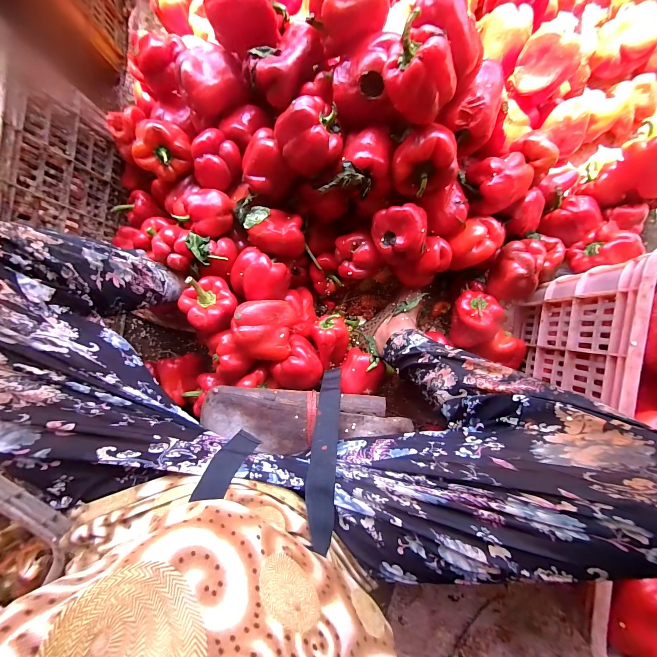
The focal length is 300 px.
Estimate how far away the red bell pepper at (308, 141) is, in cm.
45.1
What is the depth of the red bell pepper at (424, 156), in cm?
43.2
